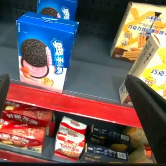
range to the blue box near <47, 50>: 26.1 centimeters
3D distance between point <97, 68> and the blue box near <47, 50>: 19.0 centimeters
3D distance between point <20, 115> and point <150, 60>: 54.1 centimeters
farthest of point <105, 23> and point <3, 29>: point <105, 23>
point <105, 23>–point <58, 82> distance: 34.5 centimeters
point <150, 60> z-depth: 26.6 centimeters
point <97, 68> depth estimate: 42.1 centimeters
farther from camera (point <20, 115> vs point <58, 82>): point <20, 115>
